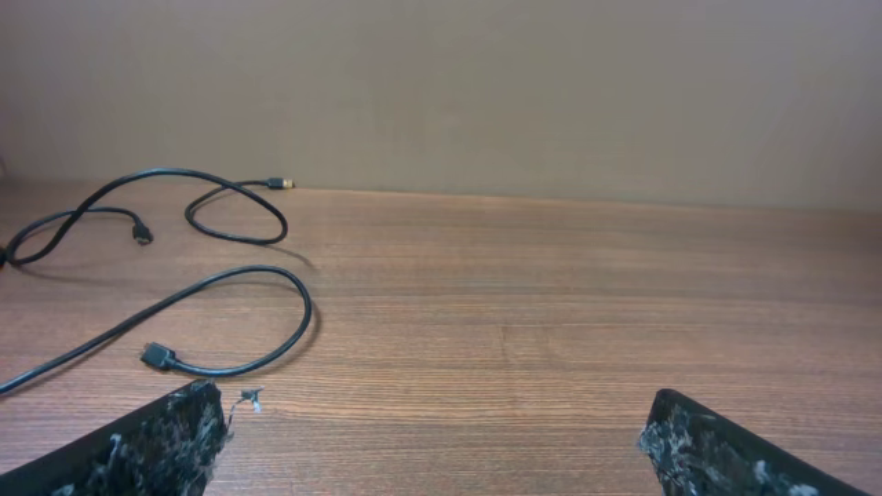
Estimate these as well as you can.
Is the small plug seen at column 157, row 356 left or right of the gripper, and by how much? A rough figure will do.
left: 21 cm
How far is the small plug seen at column 157, row 356 beyond where the jaws currently end, along the gripper axis? A rough figure will do.
about 18 cm
